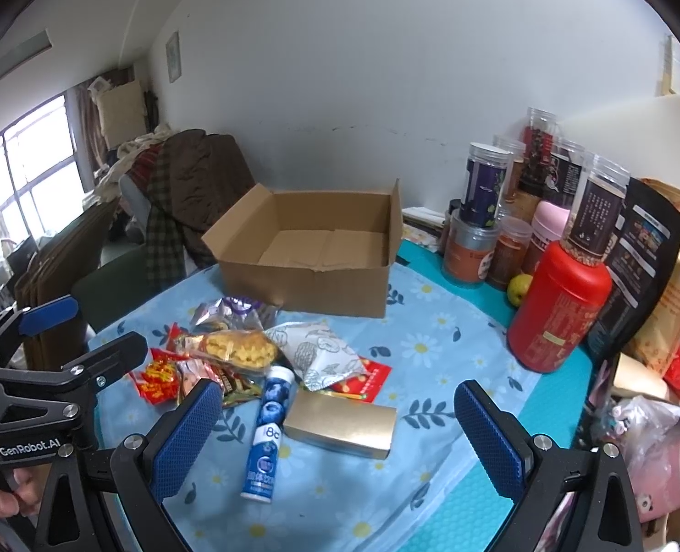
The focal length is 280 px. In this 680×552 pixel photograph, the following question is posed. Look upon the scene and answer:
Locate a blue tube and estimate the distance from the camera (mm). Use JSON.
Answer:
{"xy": [269, 418], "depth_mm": 239}

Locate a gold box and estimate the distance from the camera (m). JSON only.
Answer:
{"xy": [342, 423], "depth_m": 0.229}

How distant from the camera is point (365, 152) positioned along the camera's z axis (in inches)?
28.06

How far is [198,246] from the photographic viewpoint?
844 millimetres

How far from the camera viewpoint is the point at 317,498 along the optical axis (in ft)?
0.64

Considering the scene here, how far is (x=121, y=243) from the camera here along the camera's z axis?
4.365ft

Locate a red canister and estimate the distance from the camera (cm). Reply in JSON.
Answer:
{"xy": [558, 308], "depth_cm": 24.0}

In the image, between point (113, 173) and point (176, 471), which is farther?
point (113, 173)

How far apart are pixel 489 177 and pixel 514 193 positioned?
117 millimetres

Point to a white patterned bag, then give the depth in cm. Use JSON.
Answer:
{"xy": [319, 354], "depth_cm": 26.3}

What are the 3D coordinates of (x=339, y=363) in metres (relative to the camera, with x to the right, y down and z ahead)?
(-0.001, 0.087, 0.269)

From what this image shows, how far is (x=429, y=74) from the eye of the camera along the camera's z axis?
0.47 meters

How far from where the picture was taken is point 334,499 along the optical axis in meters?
0.20

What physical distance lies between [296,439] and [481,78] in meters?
0.66

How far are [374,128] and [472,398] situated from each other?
70.6 centimetres

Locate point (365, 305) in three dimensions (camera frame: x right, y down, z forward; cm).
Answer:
(3.3, 3.8, 36.8)

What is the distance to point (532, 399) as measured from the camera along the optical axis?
258mm

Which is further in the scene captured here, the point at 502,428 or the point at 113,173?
the point at 113,173

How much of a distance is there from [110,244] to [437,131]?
186.2 cm

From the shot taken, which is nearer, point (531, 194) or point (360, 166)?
point (531, 194)

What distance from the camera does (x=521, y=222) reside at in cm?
38.9
